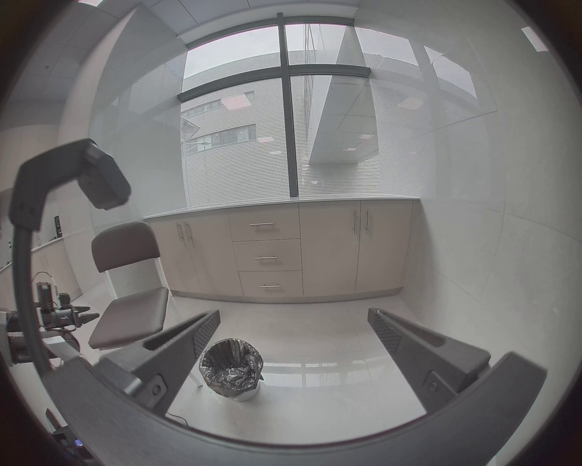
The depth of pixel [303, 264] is 1.016 m.
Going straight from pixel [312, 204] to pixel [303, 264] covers 0.392 m.
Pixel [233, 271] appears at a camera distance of 1.071 m.
